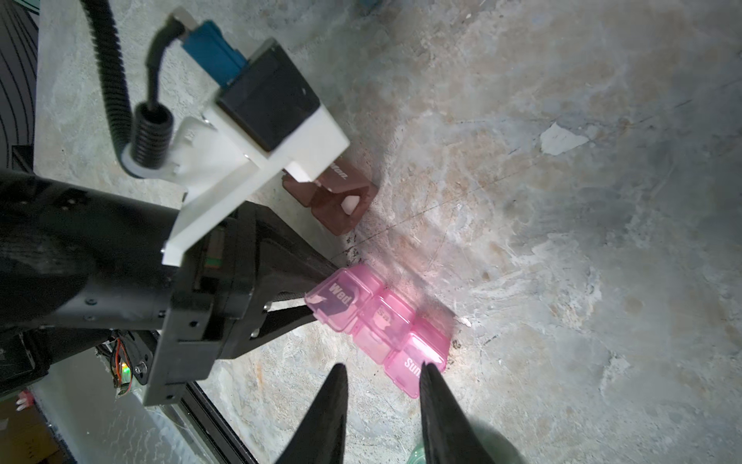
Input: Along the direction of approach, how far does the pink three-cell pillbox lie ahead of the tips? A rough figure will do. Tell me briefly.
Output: 7 cm or so.
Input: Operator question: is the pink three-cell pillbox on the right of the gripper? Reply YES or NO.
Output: NO
